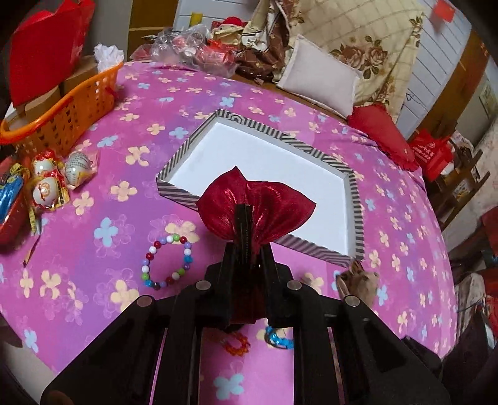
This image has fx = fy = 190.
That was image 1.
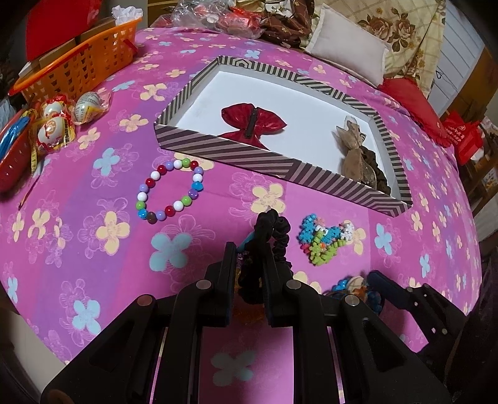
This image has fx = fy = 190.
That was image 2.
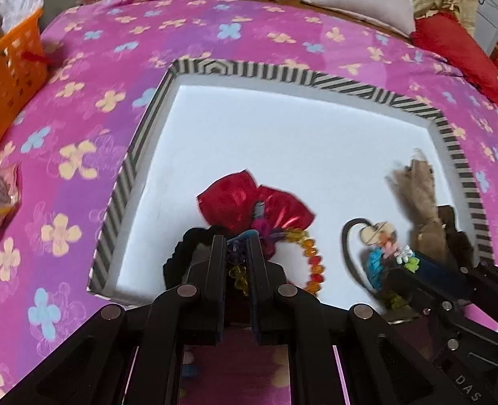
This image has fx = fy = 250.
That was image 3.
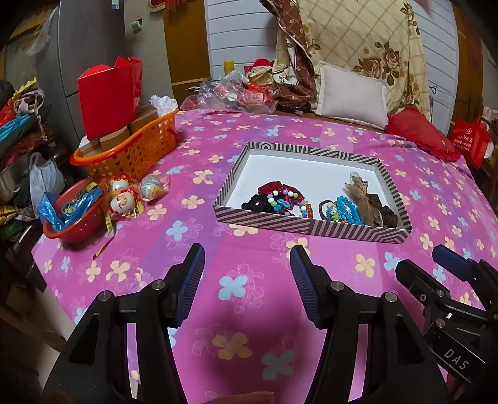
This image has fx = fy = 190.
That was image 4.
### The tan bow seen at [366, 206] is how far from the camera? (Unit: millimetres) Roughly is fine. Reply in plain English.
As far as I can tell, the tan bow seen at [366, 206] is 268 mm from the camera.

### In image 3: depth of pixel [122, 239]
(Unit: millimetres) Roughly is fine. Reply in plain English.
The estimated depth of pixel [122, 239] from the camera is 156 mm.

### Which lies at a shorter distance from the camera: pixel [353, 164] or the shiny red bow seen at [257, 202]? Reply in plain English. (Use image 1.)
When pixel [353, 164] and the shiny red bow seen at [257, 202] are compared by distance to the camera, the closer is the shiny red bow seen at [257, 202].

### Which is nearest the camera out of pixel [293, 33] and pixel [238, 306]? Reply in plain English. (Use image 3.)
Of pixel [293, 33] and pixel [238, 306], the shallower in depth is pixel [238, 306].

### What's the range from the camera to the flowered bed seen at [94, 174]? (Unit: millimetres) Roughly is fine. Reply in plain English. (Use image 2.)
The flowered bed seen at [94, 174] has a depth from the camera of 169 mm.

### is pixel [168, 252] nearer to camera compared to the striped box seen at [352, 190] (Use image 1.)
Yes

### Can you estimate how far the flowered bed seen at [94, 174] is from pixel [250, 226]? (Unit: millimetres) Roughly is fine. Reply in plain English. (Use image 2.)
The segment joining pixel [250, 226] and the flowered bed seen at [94, 174] has a length of 189 mm.

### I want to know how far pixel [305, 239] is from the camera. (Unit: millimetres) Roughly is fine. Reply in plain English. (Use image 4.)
Pixel [305, 239] appears at a camera distance of 276 mm.

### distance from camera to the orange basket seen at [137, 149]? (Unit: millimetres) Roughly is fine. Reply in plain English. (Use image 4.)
The distance between the lens and the orange basket seen at [137, 149] is 387 mm.

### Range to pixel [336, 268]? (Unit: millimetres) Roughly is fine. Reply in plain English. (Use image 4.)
The z-distance from the camera to pixel [336, 268] is 234 mm.

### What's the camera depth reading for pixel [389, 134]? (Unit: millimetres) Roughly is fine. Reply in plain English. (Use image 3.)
Pixel [389, 134] has a depth from the camera of 241 mm.

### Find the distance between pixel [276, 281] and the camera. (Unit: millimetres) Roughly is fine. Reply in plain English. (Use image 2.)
From where the picture was taken, pixel [276, 281] is about 81 mm away.

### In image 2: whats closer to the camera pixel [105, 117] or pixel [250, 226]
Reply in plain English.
Between pixel [105, 117] and pixel [250, 226], the lens is nearest to pixel [250, 226].

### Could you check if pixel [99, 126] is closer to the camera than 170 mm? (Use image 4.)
No

